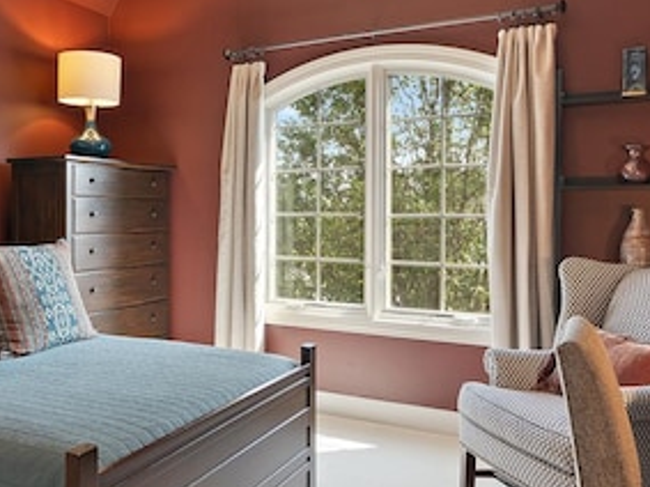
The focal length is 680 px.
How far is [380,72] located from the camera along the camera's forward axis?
431 centimetres

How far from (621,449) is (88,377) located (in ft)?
5.81

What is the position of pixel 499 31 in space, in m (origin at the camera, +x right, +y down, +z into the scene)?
(0.95, -1.19, 3.96)

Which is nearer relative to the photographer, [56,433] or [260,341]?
[56,433]

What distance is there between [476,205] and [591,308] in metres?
0.92

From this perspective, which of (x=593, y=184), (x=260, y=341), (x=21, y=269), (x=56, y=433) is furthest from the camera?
(x=260, y=341)

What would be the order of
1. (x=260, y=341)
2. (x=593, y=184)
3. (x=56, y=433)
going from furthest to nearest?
(x=260, y=341) → (x=593, y=184) → (x=56, y=433)

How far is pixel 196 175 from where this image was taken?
4705 millimetres

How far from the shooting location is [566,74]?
3.87 meters

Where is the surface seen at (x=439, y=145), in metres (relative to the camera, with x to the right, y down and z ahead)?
(0.67, -0.60, 4.26)

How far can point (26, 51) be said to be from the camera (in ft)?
13.5

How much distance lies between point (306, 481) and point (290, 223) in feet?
6.60

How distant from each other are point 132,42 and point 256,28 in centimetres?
103

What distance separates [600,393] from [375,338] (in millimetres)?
2829

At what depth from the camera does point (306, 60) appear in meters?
4.41

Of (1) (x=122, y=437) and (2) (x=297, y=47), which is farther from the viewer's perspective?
(2) (x=297, y=47)

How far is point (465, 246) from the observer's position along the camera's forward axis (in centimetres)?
424

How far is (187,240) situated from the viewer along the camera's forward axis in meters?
4.74

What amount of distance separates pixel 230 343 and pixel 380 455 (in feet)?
4.12

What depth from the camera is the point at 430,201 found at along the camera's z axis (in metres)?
4.30

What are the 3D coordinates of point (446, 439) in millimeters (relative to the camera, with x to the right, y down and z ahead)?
(658, 1106, 4080)

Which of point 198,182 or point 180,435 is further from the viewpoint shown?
point 198,182

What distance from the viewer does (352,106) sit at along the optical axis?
4444 mm
